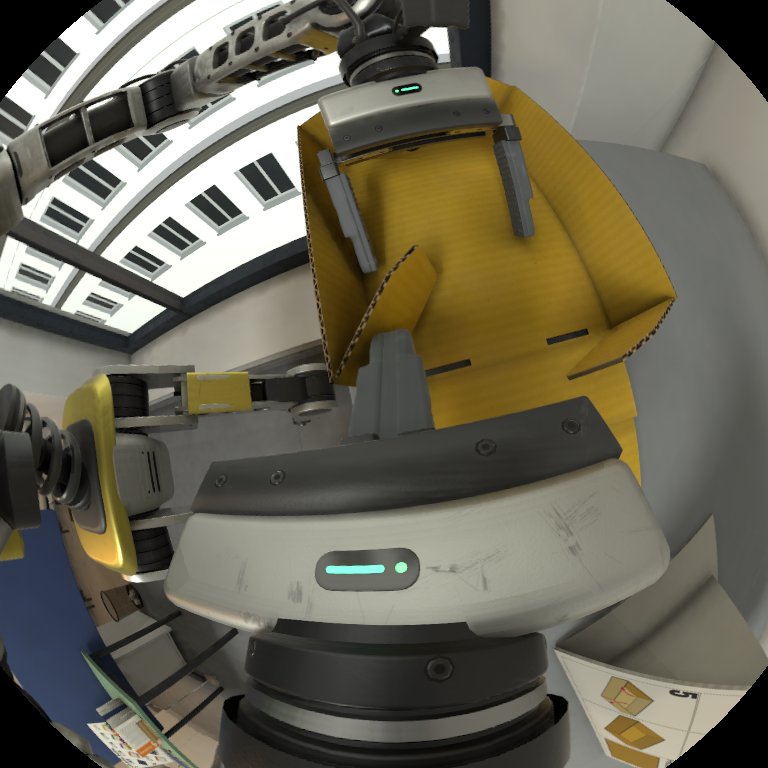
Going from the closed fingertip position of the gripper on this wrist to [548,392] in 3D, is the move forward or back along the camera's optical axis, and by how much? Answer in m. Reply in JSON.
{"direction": "forward", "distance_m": 0.019}

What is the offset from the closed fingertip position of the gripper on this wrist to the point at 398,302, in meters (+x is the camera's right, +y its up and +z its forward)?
(0.002, 0.026, 0.002)

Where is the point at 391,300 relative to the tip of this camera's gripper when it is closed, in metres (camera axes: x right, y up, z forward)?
(-0.002, 0.025, -0.005)

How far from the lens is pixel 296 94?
118.08 inches

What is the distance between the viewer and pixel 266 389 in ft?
1.625

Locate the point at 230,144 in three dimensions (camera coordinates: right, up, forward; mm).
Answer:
(-2970, 4634, 3605)

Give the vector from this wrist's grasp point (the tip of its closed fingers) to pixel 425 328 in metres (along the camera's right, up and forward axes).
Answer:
(0.023, 0.019, 0.042)

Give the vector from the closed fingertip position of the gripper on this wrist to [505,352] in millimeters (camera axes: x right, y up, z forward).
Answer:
(76, 2, 29)

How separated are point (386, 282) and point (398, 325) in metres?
0.035

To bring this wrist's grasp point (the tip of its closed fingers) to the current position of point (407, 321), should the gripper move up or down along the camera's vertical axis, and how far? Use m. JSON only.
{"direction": "up", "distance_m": 0.019}

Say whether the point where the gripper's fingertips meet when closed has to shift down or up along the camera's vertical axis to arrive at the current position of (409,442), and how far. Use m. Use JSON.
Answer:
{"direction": "down", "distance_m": 0.033}

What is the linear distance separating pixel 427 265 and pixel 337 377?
0.285ft

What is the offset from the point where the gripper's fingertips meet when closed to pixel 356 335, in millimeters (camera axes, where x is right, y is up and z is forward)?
(-19, 4, -13)

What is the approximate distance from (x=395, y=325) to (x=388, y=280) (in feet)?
0.107

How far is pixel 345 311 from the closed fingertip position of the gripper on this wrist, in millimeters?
42

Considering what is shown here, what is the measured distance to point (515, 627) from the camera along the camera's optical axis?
0.029m

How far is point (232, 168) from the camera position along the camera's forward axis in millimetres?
4418

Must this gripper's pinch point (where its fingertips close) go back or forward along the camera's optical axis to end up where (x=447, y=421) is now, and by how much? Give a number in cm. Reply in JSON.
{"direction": "forward", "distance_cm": 3.1}

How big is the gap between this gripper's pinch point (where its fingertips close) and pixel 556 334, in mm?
119

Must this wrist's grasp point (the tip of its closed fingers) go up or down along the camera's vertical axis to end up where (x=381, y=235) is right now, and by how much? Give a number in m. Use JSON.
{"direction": "up", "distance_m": 0.101}
